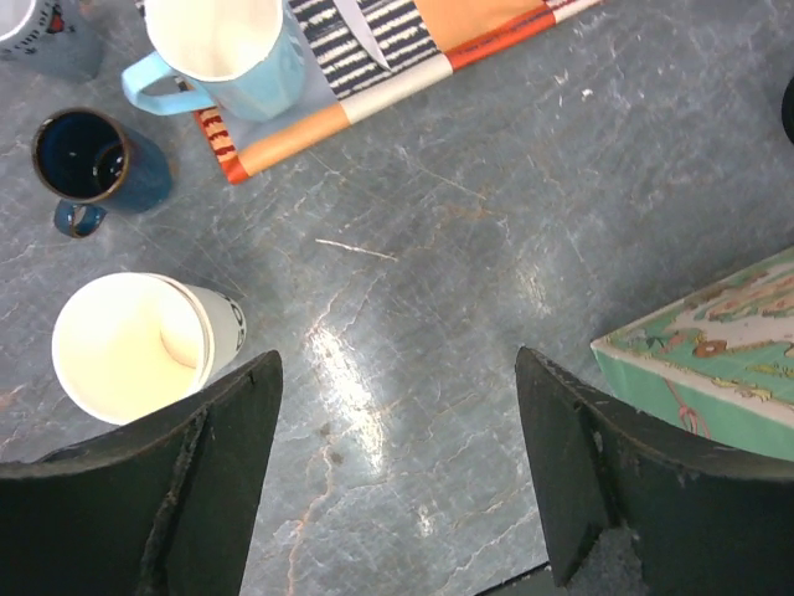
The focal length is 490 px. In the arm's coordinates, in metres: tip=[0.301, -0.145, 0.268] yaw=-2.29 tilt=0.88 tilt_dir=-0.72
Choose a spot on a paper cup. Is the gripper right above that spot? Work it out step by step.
Paper cup: pixel (130, 347)
Where the gripper would land: (402, 322)
Offset right in the picture: about -0.176 m
Offset up in the picture: about -0.010 m
Picture right, in the arm's axes = (cos(yaw), sin(yaw)) = (cos(-2.29), sin(-2.29)) = (-0.659, -0.752)
Picture up, in the arm's axes = (-sin(yaw), cos(yaw)) = (0.752, -0.659)
Move = offset right * picture right + offset up * picture up = -0.176 * (-0.659, -0.752) + (-0.010) * (0.752, -0.659) = (0.108, 0.139) m
New position = tip + move = (0.301, -0.145) + (0.108, 0.139) = (0.409, -0.006) m
Length of the move = sqrt(0.108^2 + 0.139^2) = 0.176 m
Lined up (within 0.02 m)? 0.176 >= 0.02, so no
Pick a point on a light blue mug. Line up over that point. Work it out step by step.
Light blue mug: pixel (238, 56)
Where the gripper would land: (402, 322)
Offset right in the picture: about -0.096 m
Offset up in the picture: about 0.164 m
Picture right, in the arm's axes = (cos(yaw), sin(yaw)) = (cos(-2.29), sin(-2.29)) = (-0.659, -0.752)
Picture up, in the arm's axes = (-sin(yaw), cos(yaw)) = (0.752, -0.659)
Move = offset right * picture right + offset up * picture up = -0.096 * (-0.659, -0.752) + 0.164 * (0.752, -0.659) = (0.187, -0.036) m
New position = tip + move = (0.301, -0.145) + (0.187, -0.036) = (0.488, -0.181) m
Length of the move = sqrt(0.187^2 + (-0.036)^2) = 0.190 m
Lined up already (within 0.02 m)? 0.190 >= 0.02, so no
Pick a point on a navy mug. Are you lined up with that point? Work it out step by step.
Navy mug: pixel (94, 162)
Where the gripper would land: (402, 322)
Offset right in the picture: about -0.237 m
Offset up in the picture: about 0.127 m
Picture right, in the arm's axes = (cos(yaw), sin(yaw)) = (cos(-2.29), sin(-2.29)) = (-0.659, -0.752)
Picture up, in the arm's axes = (-sin(yaw), cos(yaw)) = (0.752, -0.659)
Move = offset right * picture right + offset up * picture up = -0.237 * (-0.659, -0.752) + 0.127 * (0.752, -0.659) = (0.252, 0.095) m
New position = tip + move = (0.301, -0.145) + (0.252, 0.095) = (0.553, -0.050) m
Length of the move = sqrt(0.252^2 + 0.095^2) = 0.269 m
Lined up (within 0.02 m)? 0.269 >= 0.02, so no
